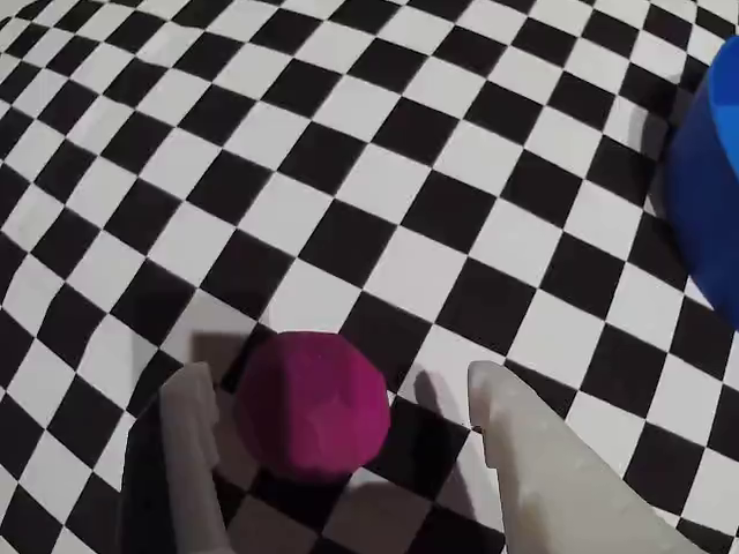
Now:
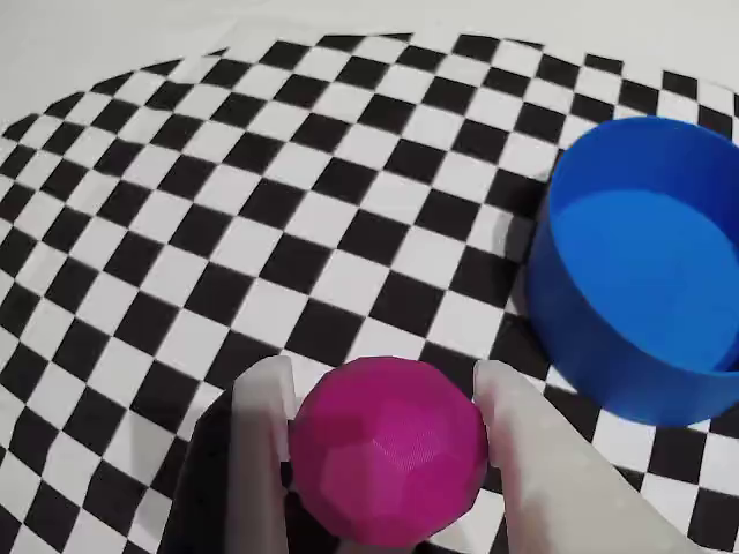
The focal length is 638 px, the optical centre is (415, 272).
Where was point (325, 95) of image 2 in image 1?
out of view
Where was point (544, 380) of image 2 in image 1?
[682, 290]
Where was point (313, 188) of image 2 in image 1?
[433, 54]
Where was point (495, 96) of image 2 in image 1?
out of view
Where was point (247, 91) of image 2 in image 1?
out of view
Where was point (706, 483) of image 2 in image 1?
out of view
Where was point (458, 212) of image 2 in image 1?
[593, 100]
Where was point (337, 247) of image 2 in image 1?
[462, 118]
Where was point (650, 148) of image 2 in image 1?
out of view
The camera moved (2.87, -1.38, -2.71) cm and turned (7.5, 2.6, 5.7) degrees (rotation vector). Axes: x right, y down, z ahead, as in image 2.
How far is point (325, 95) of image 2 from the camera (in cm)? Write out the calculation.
In image 1: out of view, so can't triangulate
Depth by eye ~ 26.1 cm
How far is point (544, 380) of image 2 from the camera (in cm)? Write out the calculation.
In image 1: (682, 290)
Lens distortion: too large to triangulate
Depth by eye ~ 19.4 cm
